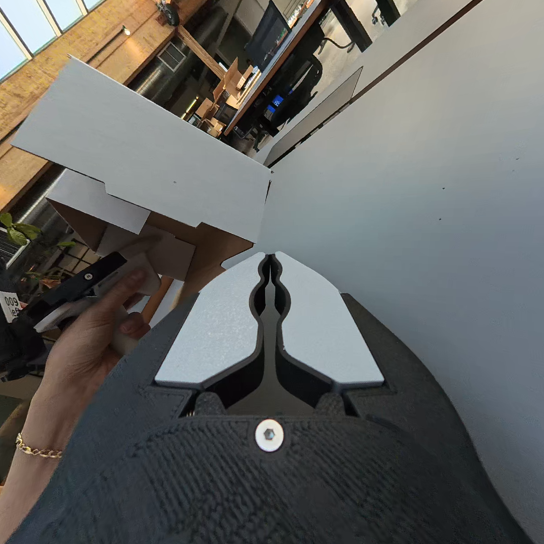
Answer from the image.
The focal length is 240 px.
the point at (11,383) depth (from camera) ... 383.9 cm
the point at (408,318) depth (from camera) ... 12.8 cm
the point at (124,172) → the point at (0,458) length ... 499.8 cm
far object the point at (124,172) vs the point at (0,458) ... The point at (0,458)
line length the point at (408,318) to the point at (535,164) ... 9.6 cm
farther target (the point at (390,383), the point at (534,237)) ... The point at (534,237)
